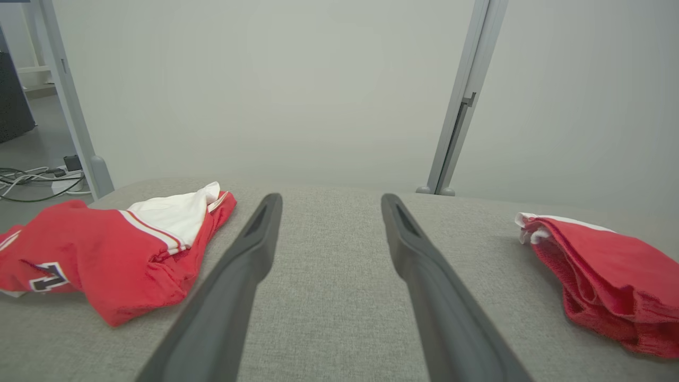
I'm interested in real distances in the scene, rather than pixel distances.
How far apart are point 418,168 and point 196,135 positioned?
0.609 metres

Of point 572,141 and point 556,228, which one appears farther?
point 572,141

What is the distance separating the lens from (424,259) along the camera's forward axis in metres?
0.073

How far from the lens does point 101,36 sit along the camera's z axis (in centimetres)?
59.1

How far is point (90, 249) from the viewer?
8.07 inches

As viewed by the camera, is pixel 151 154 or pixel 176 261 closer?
pixel 176 261

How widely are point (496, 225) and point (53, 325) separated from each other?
47.3 cm

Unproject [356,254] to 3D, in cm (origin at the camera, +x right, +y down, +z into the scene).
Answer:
(2.0, 7.6, 27.7)

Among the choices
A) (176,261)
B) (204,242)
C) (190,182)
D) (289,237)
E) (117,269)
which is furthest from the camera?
(190,182)

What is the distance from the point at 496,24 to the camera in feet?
1.794

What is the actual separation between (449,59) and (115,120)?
870mm

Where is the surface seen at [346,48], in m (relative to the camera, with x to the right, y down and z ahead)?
(0.019, -0.305, 0.583)

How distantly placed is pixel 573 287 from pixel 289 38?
0.637 m

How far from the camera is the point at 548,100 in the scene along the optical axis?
60.6 cm

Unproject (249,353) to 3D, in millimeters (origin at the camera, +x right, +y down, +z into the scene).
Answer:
(-63, 122, 183)

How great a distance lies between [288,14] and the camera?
1.833 feet

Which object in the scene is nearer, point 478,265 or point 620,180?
point 478,265

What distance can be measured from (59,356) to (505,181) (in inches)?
34.09

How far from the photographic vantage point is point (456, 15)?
0.542 meters

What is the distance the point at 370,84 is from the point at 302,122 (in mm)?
192

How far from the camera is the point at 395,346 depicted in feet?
0.633

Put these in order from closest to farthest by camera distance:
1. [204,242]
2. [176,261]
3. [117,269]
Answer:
1. [117,269]
2. [176,261]
3. [204,242]

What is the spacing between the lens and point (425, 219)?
35.1cm
